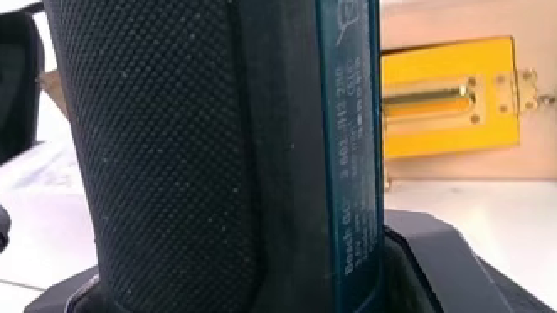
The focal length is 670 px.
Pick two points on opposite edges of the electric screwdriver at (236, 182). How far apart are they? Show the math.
True size ≈ 3.2 cm
Opposite edges: (87, 190), (381, 176)
Apparent size = √((381 - 87)² + (190 - 176)²) = 294 px
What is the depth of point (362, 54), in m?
0.066
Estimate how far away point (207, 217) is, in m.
0.065
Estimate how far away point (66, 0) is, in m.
0.063
